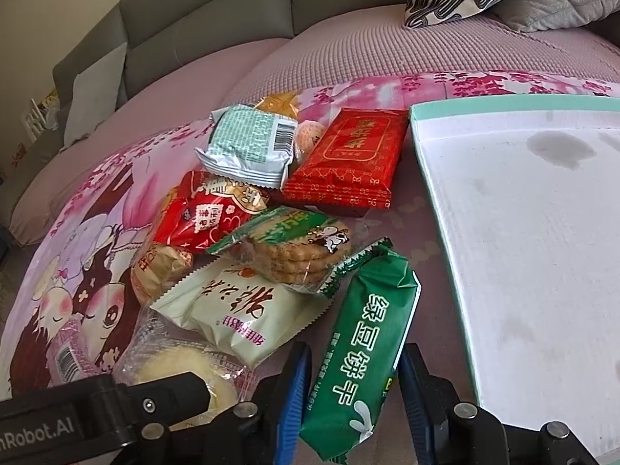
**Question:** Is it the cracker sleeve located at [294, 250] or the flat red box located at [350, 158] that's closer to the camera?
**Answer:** cracker sleeve

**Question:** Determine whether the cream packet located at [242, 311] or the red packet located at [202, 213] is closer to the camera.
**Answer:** cream packet

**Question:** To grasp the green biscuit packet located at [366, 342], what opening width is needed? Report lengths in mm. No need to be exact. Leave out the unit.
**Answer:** 24

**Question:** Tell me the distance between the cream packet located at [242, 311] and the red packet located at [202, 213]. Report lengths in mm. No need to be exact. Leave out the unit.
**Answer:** 70

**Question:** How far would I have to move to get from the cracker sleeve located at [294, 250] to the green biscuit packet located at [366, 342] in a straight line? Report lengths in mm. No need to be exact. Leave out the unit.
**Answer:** 59

